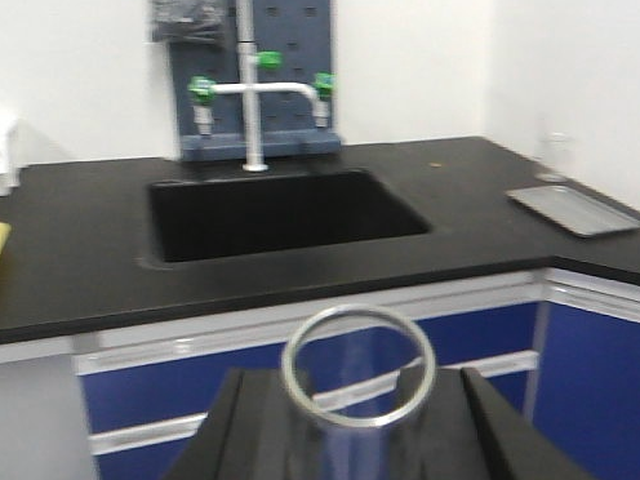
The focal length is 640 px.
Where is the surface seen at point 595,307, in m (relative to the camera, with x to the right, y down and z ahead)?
(0.477, 0.118, 1.091)

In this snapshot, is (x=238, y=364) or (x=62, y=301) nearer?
(x=62, y=301)

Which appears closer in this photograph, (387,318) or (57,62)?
(387,318)

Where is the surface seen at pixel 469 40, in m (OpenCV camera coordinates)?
(0.395, -0.528, 1.685)

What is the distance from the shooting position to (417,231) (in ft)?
4.077

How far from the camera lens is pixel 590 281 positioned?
107.9cm

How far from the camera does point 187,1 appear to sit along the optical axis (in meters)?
1.380

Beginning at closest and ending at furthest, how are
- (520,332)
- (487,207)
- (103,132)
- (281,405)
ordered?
(281,405)
(520,332)
(487,207)
(103,132)

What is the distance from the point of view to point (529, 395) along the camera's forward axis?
3.996 feet

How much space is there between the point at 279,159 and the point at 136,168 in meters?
0.329

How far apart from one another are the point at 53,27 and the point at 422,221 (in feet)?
2.926

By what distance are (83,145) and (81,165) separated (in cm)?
5.4

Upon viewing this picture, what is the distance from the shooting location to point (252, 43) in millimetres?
1383

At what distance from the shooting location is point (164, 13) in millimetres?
1374

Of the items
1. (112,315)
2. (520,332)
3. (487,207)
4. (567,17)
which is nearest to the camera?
(112,315)

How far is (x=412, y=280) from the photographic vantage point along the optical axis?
101.2 cm

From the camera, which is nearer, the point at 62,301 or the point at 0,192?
the point at 62,301

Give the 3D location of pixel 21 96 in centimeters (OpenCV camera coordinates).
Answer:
(-65.2, -31.5, 144.2)

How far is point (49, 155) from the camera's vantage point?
1.505 m

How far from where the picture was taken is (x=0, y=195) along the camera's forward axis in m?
1.311

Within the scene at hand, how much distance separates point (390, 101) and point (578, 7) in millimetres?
511

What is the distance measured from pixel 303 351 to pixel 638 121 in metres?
1.305

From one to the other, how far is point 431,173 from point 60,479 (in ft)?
3.394
